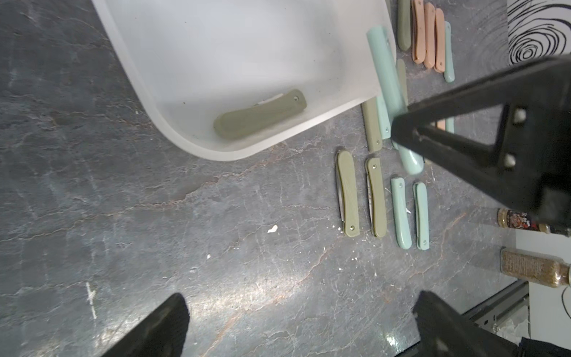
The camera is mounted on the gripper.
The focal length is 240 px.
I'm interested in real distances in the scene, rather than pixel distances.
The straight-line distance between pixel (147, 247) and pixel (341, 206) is 0.199 meters.
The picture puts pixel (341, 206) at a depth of 0.291 meters.
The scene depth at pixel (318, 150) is 0.277 meters.
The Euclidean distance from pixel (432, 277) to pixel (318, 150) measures 0.289 meters.
